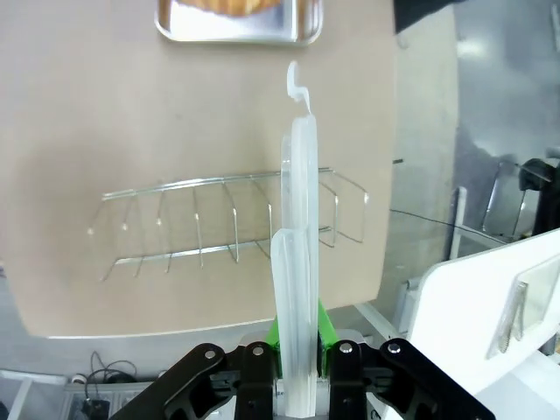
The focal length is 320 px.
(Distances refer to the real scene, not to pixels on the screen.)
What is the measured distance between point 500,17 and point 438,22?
2.165ft

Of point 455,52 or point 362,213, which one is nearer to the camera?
point 362,213

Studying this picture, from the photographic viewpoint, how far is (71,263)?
1.186 ft

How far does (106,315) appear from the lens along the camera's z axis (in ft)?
1.29

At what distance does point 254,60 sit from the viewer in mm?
357

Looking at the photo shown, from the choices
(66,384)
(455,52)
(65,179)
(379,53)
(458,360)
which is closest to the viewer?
(65,179)

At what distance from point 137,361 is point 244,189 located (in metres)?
1.35

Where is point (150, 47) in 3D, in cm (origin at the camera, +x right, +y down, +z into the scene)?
(-15.5, -20.3, 31.7)

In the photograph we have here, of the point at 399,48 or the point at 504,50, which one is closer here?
the point at 399,48

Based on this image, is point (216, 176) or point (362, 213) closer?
point (216, 176)

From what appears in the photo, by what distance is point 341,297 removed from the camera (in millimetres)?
497

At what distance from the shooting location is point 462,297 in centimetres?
60.5

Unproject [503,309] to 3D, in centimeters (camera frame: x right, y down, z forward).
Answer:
(61.1, 25.0, 69.1)

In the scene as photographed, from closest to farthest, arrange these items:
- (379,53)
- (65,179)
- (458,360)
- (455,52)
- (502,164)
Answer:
1. (65,179)
2. (379,53)
3. (458,360)
4. (455,52)
5. (502,164)

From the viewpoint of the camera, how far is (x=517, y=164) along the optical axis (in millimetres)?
1754

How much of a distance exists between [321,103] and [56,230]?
1.280 feet

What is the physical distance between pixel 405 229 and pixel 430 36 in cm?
105.0

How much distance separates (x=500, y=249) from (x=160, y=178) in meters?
0.71

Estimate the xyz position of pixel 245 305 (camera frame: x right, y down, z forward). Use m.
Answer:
(-0.052, 0.129, 0.452)

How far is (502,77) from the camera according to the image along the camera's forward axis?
1.55 meters

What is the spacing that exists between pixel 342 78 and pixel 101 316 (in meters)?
0.48

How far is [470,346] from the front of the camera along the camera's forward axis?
2.245 feet

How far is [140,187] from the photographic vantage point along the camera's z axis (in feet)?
1.19
